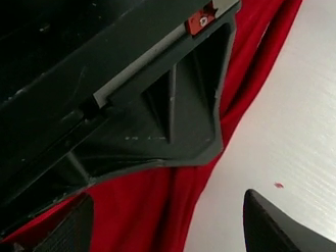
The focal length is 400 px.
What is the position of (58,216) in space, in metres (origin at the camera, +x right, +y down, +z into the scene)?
(-0.032, 0.027, 0.117)

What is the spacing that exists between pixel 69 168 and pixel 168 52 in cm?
3.8

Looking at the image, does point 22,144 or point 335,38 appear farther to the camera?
point 335,38

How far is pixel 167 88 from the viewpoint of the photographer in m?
0.119

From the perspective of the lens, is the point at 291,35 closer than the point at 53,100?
No

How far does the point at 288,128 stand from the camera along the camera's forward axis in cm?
18.1

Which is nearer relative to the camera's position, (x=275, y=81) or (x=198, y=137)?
(x=198, y=137)

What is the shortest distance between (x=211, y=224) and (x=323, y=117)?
7.1 cm

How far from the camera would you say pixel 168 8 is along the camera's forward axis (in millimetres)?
86

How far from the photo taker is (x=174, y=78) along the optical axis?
0.414 feet

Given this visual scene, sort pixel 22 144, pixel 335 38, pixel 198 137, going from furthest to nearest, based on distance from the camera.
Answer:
1. pixel 335 38
2. pixel 198 137
3. pixel 22 144

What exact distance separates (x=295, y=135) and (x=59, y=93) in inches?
5.09

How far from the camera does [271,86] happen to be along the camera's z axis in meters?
0.184

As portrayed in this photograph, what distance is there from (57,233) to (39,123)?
4.0 centimetres

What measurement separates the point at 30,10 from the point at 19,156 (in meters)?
0.028

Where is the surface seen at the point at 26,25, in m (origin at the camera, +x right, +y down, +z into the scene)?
(-0.027, -0.019, 0.078)

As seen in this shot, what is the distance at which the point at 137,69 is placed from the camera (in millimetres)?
94

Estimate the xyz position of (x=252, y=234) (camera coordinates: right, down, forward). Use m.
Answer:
(0.028, 0.036, 0.131)

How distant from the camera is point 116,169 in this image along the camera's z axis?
124 millimetres

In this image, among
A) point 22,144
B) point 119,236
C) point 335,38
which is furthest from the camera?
point 119,236

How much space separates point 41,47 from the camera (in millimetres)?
78

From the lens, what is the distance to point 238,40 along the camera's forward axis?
0.608 feet
